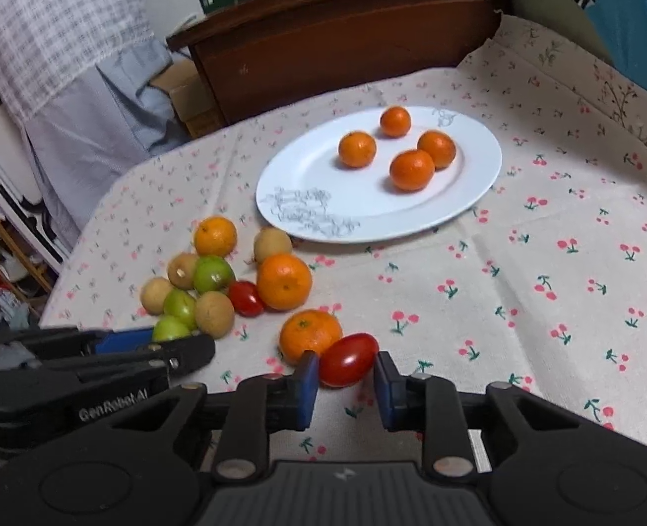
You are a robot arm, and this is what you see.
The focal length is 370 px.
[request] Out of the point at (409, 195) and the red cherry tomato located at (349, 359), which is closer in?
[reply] The red cherry tomato located at (349, 359), it seems.
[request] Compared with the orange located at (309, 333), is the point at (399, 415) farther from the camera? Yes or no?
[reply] No
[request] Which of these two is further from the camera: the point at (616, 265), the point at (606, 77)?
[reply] The point at (606, 77) lies farther out.
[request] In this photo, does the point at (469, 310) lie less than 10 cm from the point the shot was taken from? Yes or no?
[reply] No
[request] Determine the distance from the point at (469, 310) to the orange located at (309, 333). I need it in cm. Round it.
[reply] Around 8 cm.
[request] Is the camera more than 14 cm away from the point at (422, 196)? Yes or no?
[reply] Yes
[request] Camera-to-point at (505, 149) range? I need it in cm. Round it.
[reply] Maybe 28 cm.
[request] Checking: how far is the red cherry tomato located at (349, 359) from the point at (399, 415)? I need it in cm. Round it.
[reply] Just about 6 cm.
